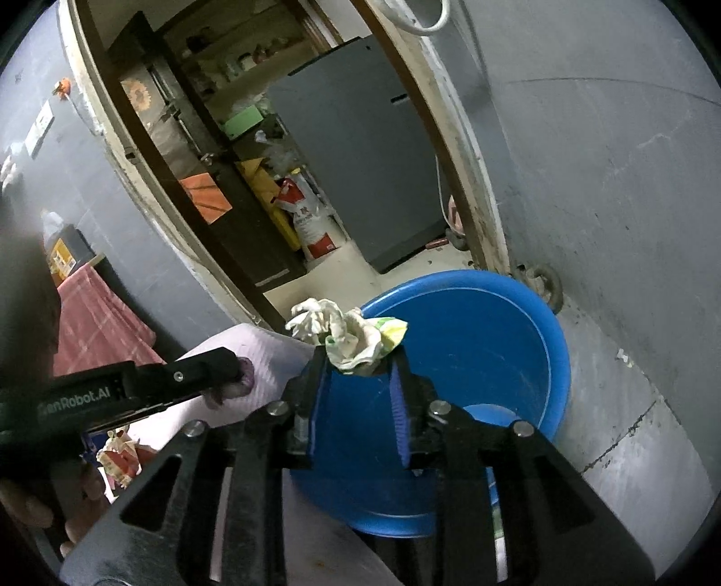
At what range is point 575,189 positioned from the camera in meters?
0.407

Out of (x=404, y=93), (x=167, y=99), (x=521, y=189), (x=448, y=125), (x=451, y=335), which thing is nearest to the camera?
(x=451, y=335)

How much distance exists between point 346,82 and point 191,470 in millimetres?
1011

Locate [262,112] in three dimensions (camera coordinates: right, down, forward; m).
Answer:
(-0.560, -1.051, 1.361)

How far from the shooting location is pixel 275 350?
273 millimetres

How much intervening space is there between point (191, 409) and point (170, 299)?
0.587 metres

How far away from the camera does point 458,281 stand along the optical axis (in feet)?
0.953

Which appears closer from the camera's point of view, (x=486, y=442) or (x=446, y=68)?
(x=486, y=442)

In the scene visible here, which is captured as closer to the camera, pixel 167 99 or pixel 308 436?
pixel 308 436

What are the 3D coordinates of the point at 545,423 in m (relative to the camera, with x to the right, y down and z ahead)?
(0.122, 0.088, 0.132)

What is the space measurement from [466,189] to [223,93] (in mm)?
1662

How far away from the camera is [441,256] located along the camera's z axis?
1048 mm

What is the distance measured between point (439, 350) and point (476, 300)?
10.9 centimetres

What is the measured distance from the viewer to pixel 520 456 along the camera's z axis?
5.4 cm

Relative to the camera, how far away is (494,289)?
0.253 meters

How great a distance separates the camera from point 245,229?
54.26 inches

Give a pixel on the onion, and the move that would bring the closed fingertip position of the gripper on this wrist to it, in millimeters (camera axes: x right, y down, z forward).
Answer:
(246, 374), offset (-67, 16, 22)

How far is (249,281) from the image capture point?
0.796 meters
